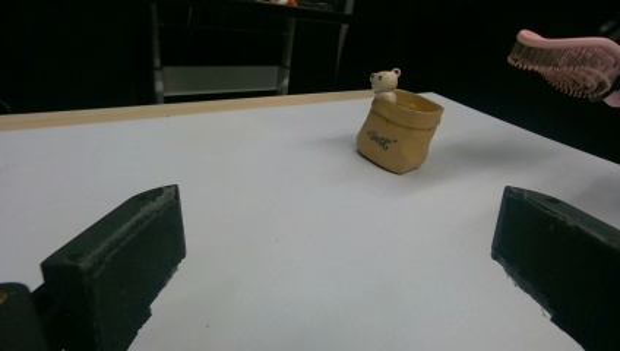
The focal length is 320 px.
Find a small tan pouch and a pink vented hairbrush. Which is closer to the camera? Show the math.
Small tan pouch: at (395, 135), depth ≈ 34.4 cm
Pink vented hairbrush: at (575, 62), depth ≈ 29.3 cm
Depths: 29.3 < 34.4
Closer: pink vented hairbrush
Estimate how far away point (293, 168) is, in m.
0.34
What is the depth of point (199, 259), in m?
0.21
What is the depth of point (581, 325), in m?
0.07
